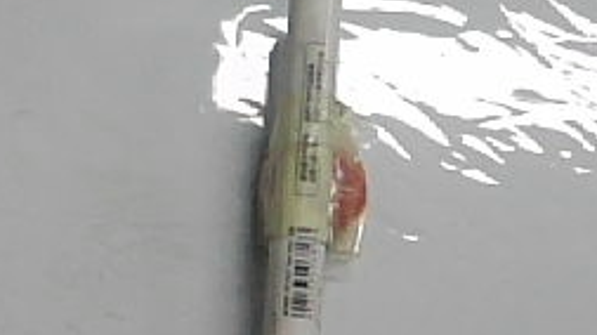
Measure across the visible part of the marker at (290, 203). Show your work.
Actual size: about 1.8 cm
Opposite edges: (263, 202), (332, 205)
Size in the image = sqrt((332 - 263)^2 + (205 - 202)^2) = 69 px
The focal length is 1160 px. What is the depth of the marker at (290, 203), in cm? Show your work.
Depth = focal length * actual size / size in the image = 1160 * 1.8 / 69 = 30.3 cm
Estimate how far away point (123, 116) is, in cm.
33.3
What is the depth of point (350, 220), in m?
0.317
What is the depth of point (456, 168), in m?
0.336
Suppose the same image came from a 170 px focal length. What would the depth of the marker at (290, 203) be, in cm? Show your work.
Depth = focal length * actual size / size in the image = 170 * 1.8 / 69 = 4.4 cm
